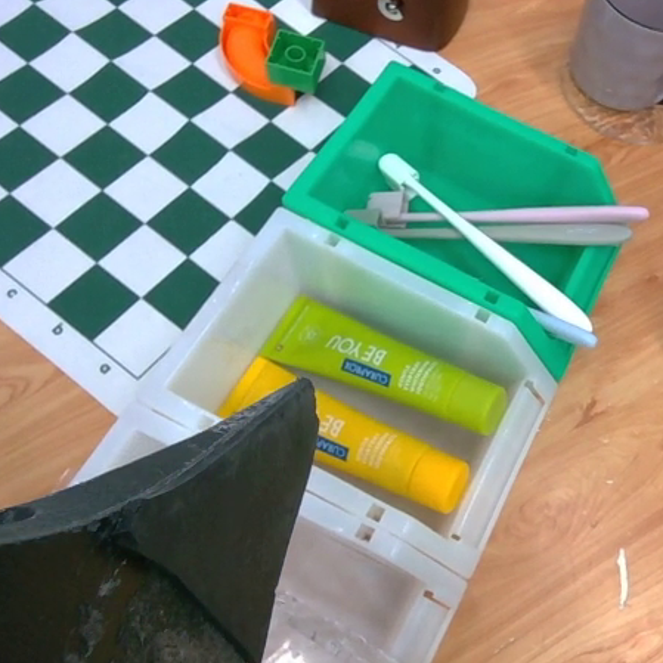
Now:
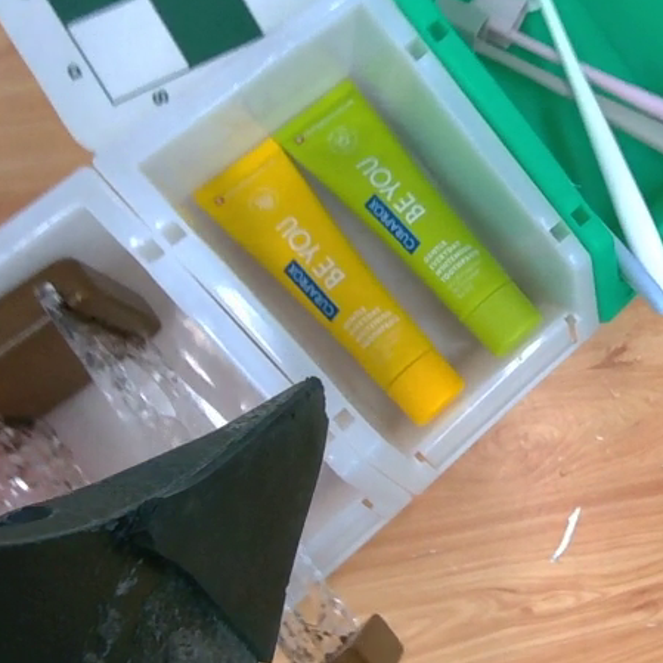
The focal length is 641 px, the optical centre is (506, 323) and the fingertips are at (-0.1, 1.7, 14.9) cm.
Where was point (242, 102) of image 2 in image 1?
[225, 333]
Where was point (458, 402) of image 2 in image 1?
[469, 483]
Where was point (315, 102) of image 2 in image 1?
[281, 319]
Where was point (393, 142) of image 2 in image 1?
[346, 319]
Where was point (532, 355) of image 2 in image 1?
[513, 424]
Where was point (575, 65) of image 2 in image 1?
[453, 214]
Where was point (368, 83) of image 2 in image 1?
[315, 290]
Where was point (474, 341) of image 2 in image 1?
[463, 431]
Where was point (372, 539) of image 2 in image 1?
[450, 639]
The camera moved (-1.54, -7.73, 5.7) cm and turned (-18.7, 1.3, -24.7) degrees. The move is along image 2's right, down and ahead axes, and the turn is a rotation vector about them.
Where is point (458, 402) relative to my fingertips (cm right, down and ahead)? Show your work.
In image 1: (469, 483)
Lens distortion: small
Without the rotation = (469, 483) rotated by (18.7, -1.3, 24.7) degrees = (438, 244)
Parallax in y = 244 - 402 = -158 px
Pixels from centre = 244 - 323 = -79 px
Depth = (focal length * move down - pixels from centre * move ahead) / parallax = (641 * (-7.73) - (-79) * 5.7) / (-158) = (-4954.93 - (-450.3)) / (-158) = -4504.63 / (-158) = 28.5 cm
Right of the camera = (x - centre x) * depth / focal length = (458 - 506) * 28.5 / 641 = -2.1 cm
Down from the camera = (y - centre y) * depth / focal length = (402 - 323) * 28.5 / 641 = 3.5 cm
From the fingertips = (right, down, depth) - fingertips = (-2.1, 3.5, 28.5) - (-0.1, 1.7, 14.9) = (-2.0, 1.8, 13.6) cm
Between the fingers? no
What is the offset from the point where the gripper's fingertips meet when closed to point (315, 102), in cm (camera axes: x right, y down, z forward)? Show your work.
In image 1: (281, 319)
Lens distortion: small
Without the rotation = (281, 319) rotated by (18.7, -1.3, 24.7) degrees = (317, -2)
Parallax in y = -2 - 102 = -104 px
Pixels from centre = -2 - 323 = -325 px
Depth = (focal length * move down - pixels from centre * move ahead) / parallax = (641 * (-7.73) - (-325) * 5.7) / (-104) = (-4954.93 - (-1852.5)) / (-104) = -3102.43 / (-104) = 29.8 cm
Right of the camera = (x - centre x) * depth / focal length = (315 - 506) * 29.8 / 641 = -8.9 cm
Down from the camera = (y - centre y) * depth / focal length = (102 - 323) * 29.8 / 641 = -10.3 cm
From the fingertips = (right, down, depth) - fingertips = (-8.9, -10.3, 29.8) - (-0.1, 1.7, 14.9) = (-8.8, -12.0, 14.9) cm
Between the fingers? no
